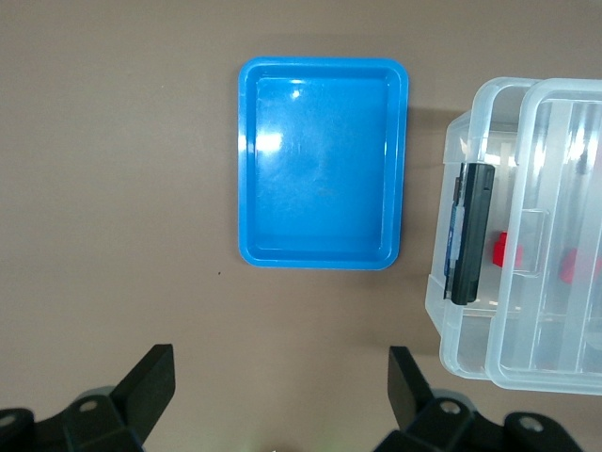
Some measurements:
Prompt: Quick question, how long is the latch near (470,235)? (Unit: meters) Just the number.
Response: 0.178

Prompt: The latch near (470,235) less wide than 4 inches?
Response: Yes

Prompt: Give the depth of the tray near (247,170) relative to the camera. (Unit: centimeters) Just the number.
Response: 58.5

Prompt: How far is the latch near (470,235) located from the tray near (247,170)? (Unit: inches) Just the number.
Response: 13.5

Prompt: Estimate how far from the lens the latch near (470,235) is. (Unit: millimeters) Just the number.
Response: 446

